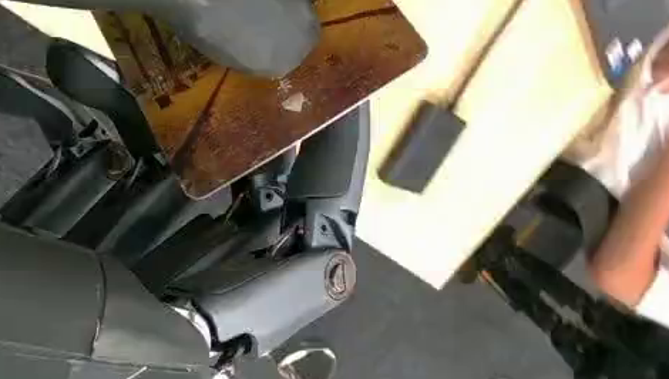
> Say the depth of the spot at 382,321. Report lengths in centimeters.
244.7 centimeters
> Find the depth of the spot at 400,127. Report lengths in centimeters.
47.3 centimeters
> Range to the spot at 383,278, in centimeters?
226.2 centimeters
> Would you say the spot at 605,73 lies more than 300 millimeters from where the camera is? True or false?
true
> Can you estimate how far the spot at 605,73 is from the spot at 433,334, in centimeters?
232.8 centimeters
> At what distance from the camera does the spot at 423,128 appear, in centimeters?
46.8 centimeters
